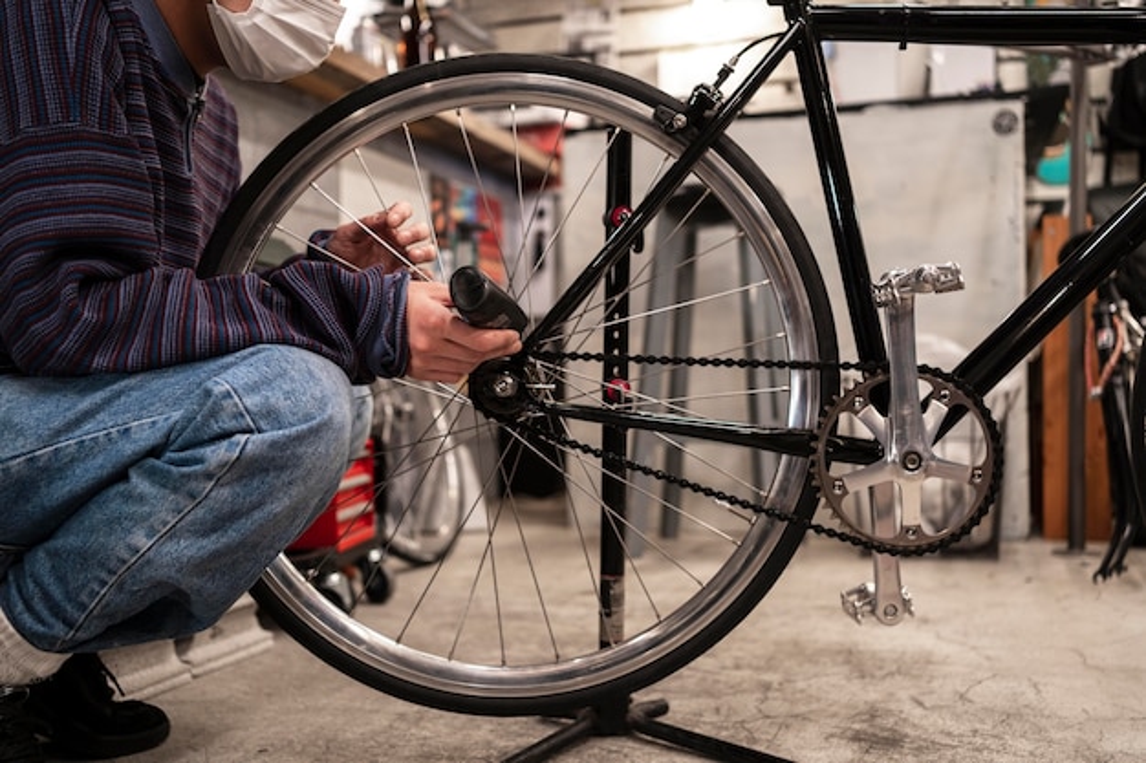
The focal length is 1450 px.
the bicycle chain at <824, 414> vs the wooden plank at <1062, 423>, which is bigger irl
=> the wooden plank
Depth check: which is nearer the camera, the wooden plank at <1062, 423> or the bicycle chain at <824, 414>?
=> the bicycle chain
